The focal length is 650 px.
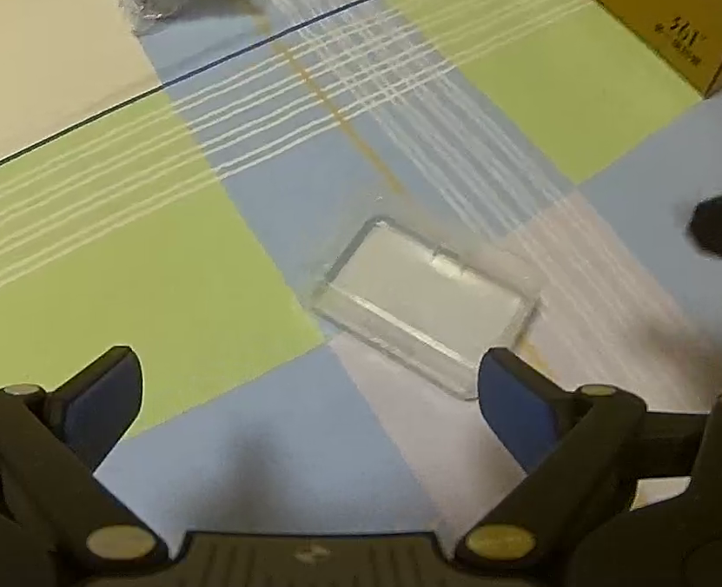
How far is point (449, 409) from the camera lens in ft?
0.850

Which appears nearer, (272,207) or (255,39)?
(272,207)

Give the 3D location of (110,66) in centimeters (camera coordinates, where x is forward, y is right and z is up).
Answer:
(33.5, -14.3, 12.8)

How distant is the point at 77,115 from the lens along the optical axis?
0.319 metres

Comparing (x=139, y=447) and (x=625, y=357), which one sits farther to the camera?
(x=625, y=357)

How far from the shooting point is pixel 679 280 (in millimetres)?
287

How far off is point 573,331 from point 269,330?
132mm

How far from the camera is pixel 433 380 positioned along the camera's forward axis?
0.867 ft

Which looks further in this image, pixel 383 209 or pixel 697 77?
pixel 697 77

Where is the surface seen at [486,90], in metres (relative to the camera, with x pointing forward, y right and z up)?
(0.335, 0.069, 0.108)

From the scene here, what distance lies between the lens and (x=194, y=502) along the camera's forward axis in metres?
0.238

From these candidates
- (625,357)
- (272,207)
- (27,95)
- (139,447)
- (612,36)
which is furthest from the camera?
(612,36)

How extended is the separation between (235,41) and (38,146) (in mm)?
127

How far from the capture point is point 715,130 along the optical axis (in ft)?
1.077

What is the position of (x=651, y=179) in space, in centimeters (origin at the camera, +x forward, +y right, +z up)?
(31.2, 15.2, 5.5)

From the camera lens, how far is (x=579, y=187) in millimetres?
308

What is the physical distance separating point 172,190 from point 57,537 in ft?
0.839

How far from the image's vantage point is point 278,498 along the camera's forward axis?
241 mm

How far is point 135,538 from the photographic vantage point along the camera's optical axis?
0.064m

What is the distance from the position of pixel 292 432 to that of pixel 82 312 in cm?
10.8

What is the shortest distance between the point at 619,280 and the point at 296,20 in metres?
0.231

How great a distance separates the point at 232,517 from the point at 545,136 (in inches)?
9.30

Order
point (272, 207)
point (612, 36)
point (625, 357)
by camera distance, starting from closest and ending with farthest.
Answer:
point (625, 357) → point (272, 207) → point (612, 36)
